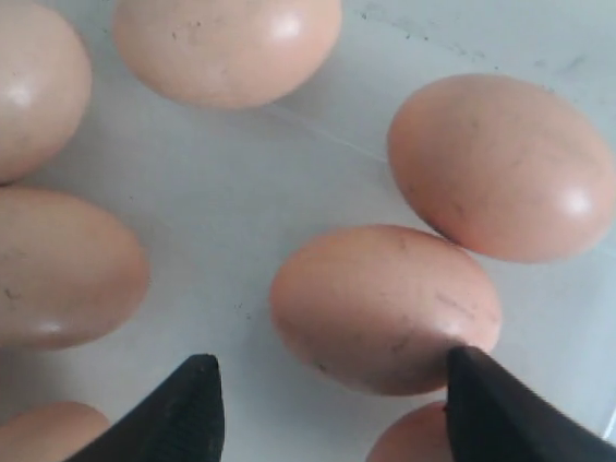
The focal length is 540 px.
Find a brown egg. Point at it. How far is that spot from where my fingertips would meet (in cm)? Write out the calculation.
Where the fingertips would meet: at (333, 391), depth ≈ 12.0 cm
Brown egg: at (498, 164), depth ≈ 11.5 cm
Ahead = object depth - fingertip depth = 11.5 - 12.0 = -0.5 cm
Right of the fingertips ≈ 3.5 cm
Down from the fingertips ≈ -5.0 cm
Straight-line distance = √(ahead² + right² + down²) = √((-0.5)² + 3.5² + (-5.0)²) = 6.1 cm
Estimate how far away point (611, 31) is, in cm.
17.0
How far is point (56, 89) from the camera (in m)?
0.138
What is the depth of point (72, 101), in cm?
14.3
